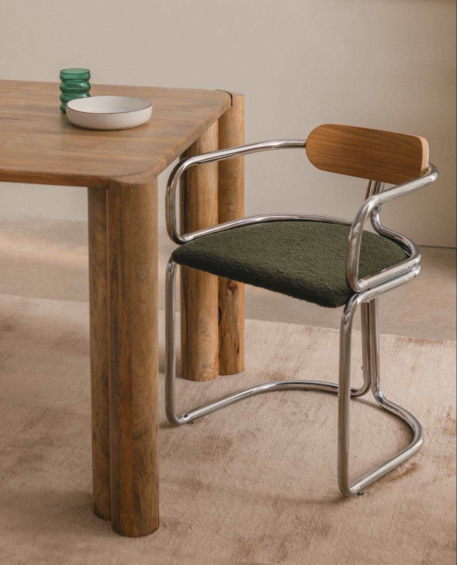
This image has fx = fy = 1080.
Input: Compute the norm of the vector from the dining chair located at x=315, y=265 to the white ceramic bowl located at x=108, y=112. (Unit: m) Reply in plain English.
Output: roughly 0.6 m
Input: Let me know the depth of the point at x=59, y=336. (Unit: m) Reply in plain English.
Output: 3.0 m from the camera.
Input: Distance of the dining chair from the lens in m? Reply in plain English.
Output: The depth is 2.3 m.
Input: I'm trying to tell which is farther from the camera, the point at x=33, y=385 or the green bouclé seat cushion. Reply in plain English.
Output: The point at x=33, y=385, by depth.
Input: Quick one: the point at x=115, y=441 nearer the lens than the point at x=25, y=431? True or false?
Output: true
